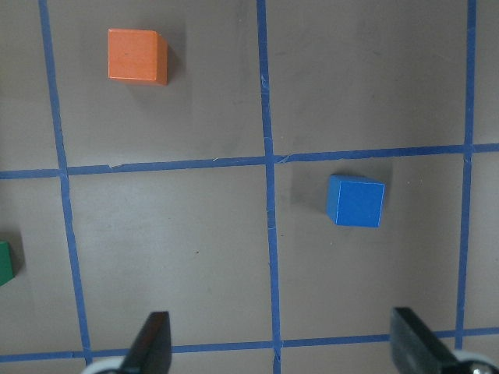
<question>How much do the fingers need to go left or right to get in line with the blue block? I need it in mm. Use signs: + is right.</question>
<answer>+97</answer>
<question>How should the TCP move vertically in its camera image, up or down, to point straight at the blue block?</question>
<answer>up</answer>
<question>how far in front of the tool tip is the blue block, along the approach
I need it in mm.</question>
<answer>227</answer>
